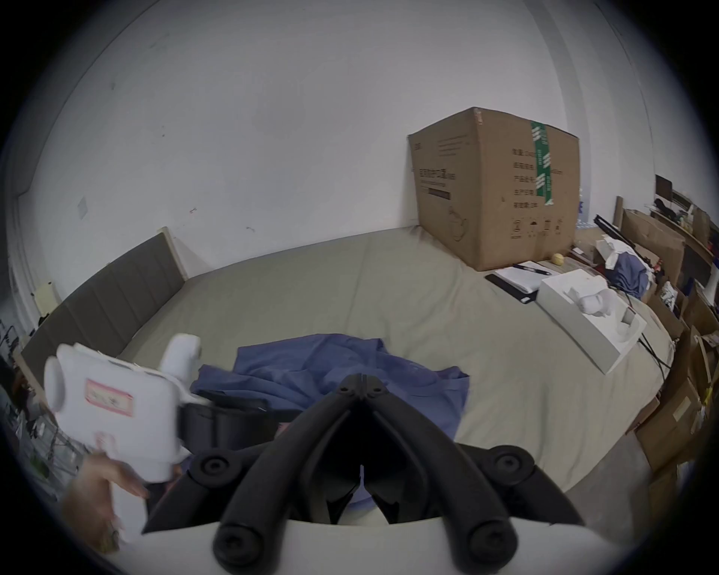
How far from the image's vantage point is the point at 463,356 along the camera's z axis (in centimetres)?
35.4

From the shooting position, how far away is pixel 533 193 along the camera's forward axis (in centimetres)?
47.7

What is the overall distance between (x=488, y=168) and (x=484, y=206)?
0.110m

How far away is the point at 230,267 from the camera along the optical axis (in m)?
1.071

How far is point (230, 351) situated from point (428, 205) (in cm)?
95.5

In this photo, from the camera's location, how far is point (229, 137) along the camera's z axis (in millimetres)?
780

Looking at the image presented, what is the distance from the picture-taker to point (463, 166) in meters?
0.532

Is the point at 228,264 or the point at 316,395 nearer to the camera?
the point at 316,395

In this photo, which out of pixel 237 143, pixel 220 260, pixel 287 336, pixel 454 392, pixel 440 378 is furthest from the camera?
pixel 220 260

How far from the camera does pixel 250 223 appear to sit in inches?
40.53

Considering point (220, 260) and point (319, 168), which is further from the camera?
point (220, 260)

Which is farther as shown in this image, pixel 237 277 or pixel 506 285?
pixel 237 277

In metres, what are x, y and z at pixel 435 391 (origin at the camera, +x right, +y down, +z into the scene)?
(0.119, 0.162, 0.294)

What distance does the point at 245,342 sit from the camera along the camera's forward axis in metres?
0.486

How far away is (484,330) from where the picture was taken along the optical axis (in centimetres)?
39.5

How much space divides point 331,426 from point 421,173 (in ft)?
3.476

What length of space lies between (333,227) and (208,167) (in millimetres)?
797

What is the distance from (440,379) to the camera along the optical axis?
1.015 ft

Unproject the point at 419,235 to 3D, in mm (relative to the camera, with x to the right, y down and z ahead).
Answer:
(285, -248, 955)

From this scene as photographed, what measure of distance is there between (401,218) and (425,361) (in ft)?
2.959

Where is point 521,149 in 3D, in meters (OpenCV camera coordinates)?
(0.470, -0.402, 0.412)

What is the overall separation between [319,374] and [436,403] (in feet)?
0.682

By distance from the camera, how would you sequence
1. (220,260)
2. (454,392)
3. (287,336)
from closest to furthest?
(454,392) < (287,336) < (220,260)
